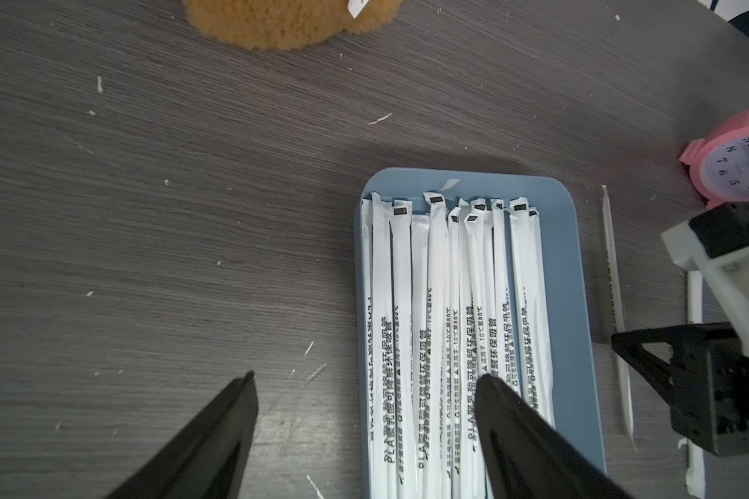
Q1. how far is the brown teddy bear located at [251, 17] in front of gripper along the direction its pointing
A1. Estimated 15.5 centimetres.

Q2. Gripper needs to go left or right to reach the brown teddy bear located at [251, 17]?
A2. Left.

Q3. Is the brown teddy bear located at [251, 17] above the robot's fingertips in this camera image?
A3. Yes.

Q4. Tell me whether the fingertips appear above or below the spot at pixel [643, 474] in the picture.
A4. The fingertips appear above the spot at pixel [643, 474] in the picture.

